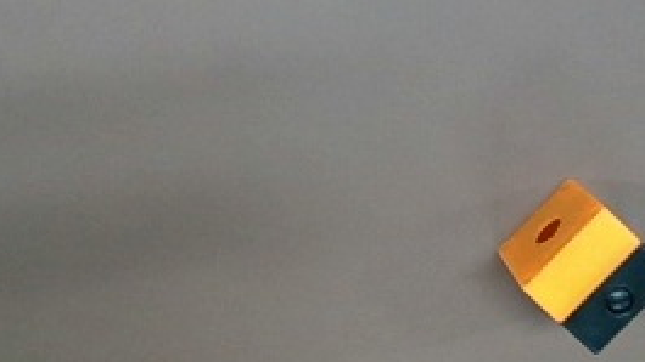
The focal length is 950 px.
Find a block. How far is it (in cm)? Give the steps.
Pixel: (573, 253)
Endpoints: (531, 215), (635, 318)
Span in the image = sqrt((635 - 531)^2 + (318 - 215)^2) = 146 px
Actual span ≈ 9.2 cm
Depth = focal length * actual span / span in the image = 950 * 9.2 / 146 = 59.9 cm
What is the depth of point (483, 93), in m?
0.632
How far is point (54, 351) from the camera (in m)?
0.653
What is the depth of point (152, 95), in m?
0.631
